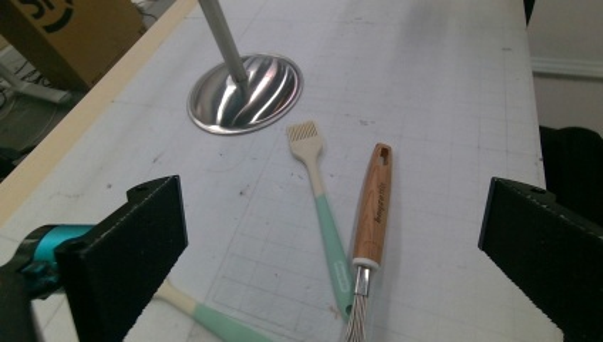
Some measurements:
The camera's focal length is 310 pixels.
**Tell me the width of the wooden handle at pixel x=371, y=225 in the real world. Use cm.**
2.3 cm

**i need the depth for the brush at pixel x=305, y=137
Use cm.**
32.1 cm

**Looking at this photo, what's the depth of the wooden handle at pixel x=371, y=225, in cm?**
23.7 cm

